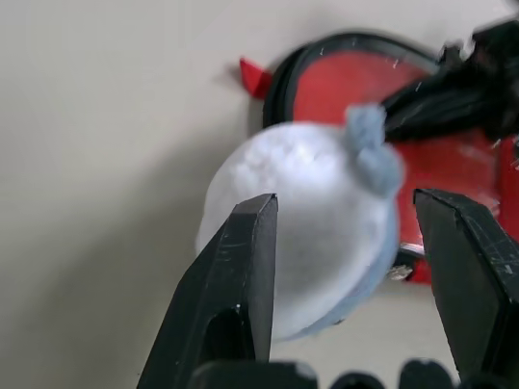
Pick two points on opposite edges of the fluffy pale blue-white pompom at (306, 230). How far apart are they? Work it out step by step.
Physical size ≈ 6.8 cm
Opposite edges: (272, 126), (337, 322)
Size in pixels = √((337 − 272)² + (322 − 126)²) = 206 px
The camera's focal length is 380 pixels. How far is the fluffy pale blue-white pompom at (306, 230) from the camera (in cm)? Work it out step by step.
Depth = focal length × physical size / size in pixels = 380 × 6.8 / 206 = 12.5 cm
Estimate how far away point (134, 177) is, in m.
0.161
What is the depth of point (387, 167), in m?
0.120
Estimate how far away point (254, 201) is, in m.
0.107
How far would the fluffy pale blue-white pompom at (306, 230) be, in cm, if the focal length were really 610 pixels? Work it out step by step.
Depth = focal length × physical size / size in pixels = 610 × 6.8 / 206 = 20.1 cm
